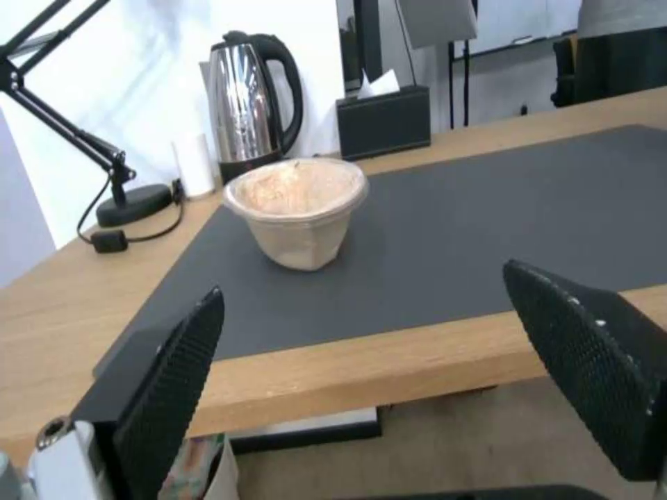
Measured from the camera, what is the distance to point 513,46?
251.1cm

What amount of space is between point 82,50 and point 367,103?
728 mm

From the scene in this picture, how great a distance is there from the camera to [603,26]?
3.366ft

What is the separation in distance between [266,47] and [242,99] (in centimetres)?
10.8

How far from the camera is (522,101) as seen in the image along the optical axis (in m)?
2.727

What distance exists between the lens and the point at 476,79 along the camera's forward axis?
266.9 centimetres

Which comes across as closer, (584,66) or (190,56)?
(190,56)

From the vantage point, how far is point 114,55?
83.9 centimetres

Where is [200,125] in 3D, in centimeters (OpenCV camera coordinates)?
(-35.0, -25.4, 87.8)

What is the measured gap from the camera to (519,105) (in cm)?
273.9

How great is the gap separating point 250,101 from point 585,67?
1.138 meters

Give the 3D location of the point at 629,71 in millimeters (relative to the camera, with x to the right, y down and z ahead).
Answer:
(894, -418, 1020)

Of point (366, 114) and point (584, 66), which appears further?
point (584, 66)

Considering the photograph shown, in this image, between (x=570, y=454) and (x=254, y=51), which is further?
(x=570, y=454)

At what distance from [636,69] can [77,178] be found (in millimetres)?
1648

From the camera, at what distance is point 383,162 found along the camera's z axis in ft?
2.428

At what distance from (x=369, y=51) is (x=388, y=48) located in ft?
6.070

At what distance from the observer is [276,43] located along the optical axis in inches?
29.78

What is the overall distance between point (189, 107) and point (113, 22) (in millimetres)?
225

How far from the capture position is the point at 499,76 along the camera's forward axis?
2.664 meters

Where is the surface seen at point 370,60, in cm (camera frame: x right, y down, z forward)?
(10.1, -40.9, 94.2)
